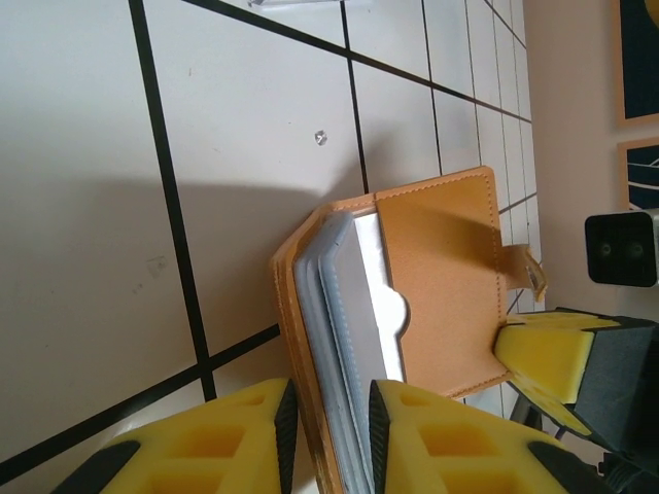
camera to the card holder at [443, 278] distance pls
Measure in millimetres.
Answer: 177 mm
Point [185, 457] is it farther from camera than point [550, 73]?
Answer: no
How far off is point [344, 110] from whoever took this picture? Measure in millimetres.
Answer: 173 mm
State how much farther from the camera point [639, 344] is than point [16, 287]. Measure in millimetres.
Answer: 109 mm
